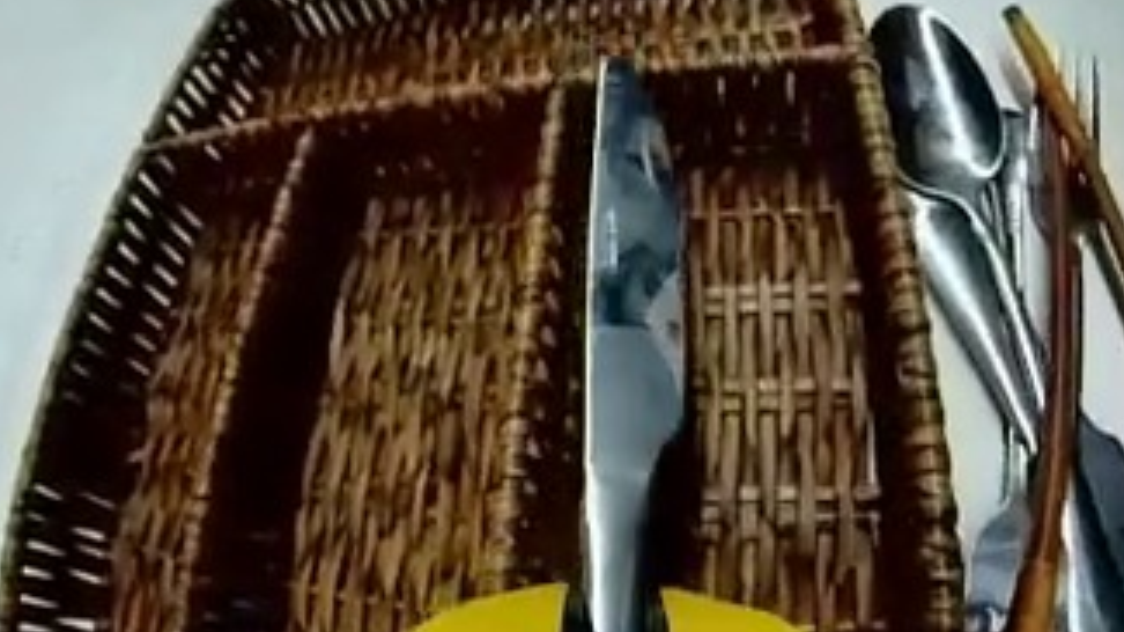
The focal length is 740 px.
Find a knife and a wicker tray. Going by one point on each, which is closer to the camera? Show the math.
Knife: pixel (629, 345), depth ≈ 13.8 cm
Wicker tray: pixel (379, 376), depth ≈ 21.5 cm
Compare the depths: 13.8 < 21.5
Closer: knife
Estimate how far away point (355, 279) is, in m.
0.23
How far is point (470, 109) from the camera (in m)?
0.21
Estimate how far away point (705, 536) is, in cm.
17.0
